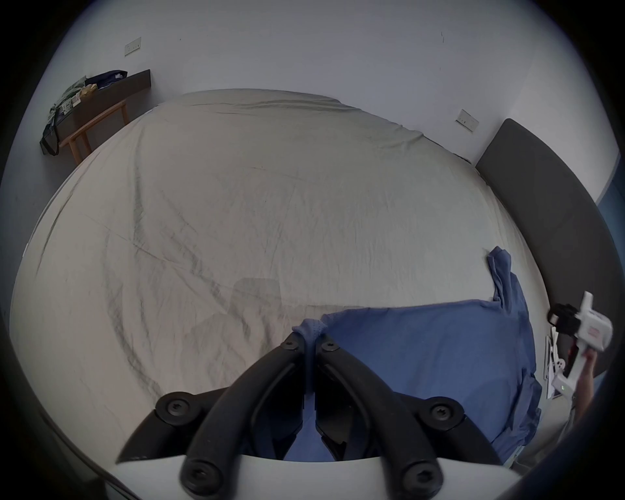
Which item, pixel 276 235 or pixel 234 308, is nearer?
pixel 234 308

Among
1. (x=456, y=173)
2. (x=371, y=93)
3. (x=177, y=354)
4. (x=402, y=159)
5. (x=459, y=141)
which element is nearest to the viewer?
(x=177, y=354)

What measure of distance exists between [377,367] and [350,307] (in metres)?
0.076

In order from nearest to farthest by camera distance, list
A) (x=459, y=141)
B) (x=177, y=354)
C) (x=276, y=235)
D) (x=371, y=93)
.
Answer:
(x=177, y=354), (x=276, y=235), (x=371, y=93), (x=459, y=141)

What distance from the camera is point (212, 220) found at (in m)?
0.229

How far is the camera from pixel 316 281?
214 mm

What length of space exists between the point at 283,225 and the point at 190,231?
5.03 inches

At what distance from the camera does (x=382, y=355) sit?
17.7cm

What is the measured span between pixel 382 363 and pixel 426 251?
206 mm

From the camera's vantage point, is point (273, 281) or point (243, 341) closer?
point (243, 341)

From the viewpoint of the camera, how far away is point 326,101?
2.356ft

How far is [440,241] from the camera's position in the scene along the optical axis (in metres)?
0.309

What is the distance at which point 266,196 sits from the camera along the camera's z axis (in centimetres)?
27.2

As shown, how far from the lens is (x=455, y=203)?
0.425 metres

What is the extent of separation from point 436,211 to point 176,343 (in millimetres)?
517

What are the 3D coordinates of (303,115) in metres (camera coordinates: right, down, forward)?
(-0.031, -0.475, 0.535)

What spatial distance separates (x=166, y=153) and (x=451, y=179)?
88.2 cm

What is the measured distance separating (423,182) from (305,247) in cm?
41.9

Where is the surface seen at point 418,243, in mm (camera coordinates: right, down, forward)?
(184, -14, 290)

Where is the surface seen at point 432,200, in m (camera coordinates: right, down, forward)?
(0.296, -0.125, 0.388)

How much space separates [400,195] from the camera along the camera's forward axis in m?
0.358

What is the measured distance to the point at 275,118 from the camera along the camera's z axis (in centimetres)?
47.5

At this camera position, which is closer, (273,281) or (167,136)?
(273,281)
